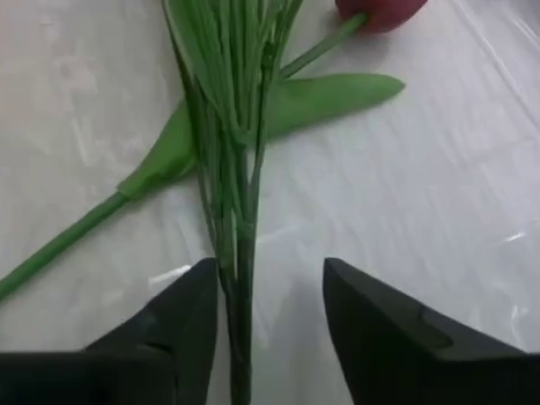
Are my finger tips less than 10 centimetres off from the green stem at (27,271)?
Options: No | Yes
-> Yes
